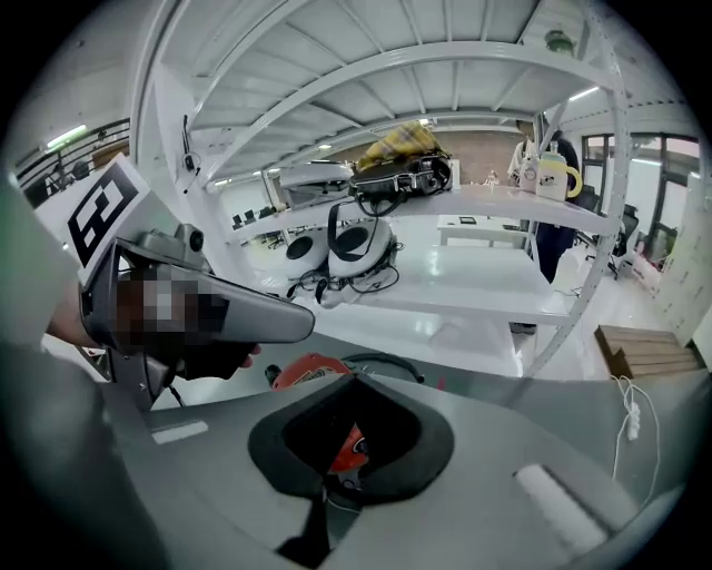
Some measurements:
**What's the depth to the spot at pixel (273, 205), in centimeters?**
Roughly 133.6 centimeters

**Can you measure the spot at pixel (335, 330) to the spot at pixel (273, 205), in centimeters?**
Roughly 121.7 centimeters

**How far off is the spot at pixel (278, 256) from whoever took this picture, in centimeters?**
Roughly 361.5 centimeters

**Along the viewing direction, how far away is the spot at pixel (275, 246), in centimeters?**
Roughly 438.3 centimeters

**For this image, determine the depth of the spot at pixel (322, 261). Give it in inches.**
Roughly 36.5 inches

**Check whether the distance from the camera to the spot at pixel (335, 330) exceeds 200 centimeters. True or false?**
False

